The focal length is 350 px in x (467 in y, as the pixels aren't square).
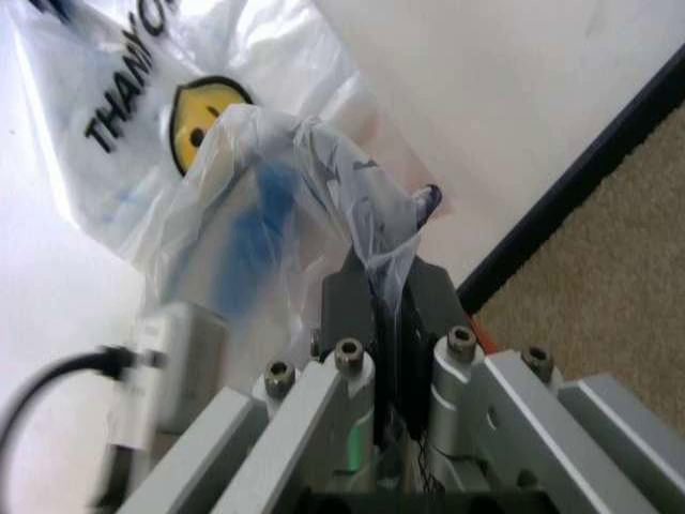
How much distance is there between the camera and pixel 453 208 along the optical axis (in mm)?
448

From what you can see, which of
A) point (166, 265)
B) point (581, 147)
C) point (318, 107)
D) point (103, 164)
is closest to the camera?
point (166, 265)

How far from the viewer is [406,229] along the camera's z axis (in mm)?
118

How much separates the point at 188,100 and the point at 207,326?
0.762ft

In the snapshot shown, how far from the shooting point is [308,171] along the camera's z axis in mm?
141

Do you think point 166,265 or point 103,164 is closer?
point 166,265

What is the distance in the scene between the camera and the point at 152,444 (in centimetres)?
13.7

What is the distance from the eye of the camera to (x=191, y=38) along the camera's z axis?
0.277 metres

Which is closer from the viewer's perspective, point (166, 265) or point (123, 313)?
point (166, 265)

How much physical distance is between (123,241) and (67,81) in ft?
0.398

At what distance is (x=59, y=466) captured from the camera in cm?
55.1

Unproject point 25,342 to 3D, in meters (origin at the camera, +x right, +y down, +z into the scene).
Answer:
(-0.398, 0.079, 0.439)

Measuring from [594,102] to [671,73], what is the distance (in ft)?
0.291

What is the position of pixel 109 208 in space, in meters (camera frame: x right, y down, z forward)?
(-0.233, -0.039, 0.354)

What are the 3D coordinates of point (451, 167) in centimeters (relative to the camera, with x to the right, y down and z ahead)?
(13.8, -8.3, 42.1)

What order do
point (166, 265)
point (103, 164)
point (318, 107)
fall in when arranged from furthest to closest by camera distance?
point (103, 164) > point (318, 107) > point (166, 265)

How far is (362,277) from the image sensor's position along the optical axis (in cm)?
11.1

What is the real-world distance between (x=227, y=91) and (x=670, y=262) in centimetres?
47.8

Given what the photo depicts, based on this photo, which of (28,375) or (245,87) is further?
(28,375)

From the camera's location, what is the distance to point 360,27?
341 mm

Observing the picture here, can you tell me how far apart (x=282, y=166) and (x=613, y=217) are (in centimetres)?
46.2

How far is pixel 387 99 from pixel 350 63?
0.121m

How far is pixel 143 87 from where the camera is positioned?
0.331 meters
